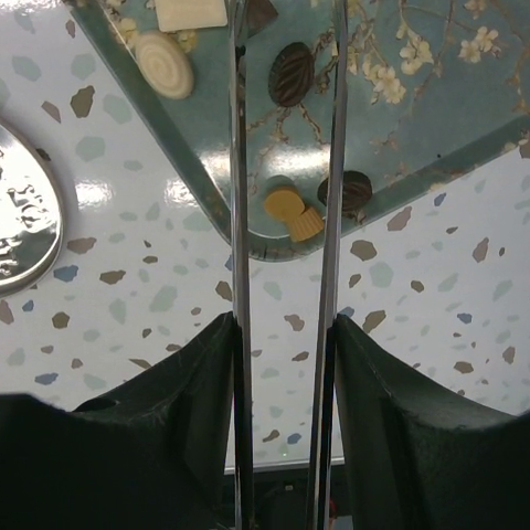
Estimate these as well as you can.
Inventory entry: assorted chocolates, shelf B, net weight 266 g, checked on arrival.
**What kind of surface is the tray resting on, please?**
A white, terrazzo-style speckled surface

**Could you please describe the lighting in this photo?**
The light is rather dim overall, with bright reflections on the shiny surfaces.

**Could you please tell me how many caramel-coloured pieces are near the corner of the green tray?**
Two

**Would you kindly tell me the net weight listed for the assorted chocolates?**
266 g

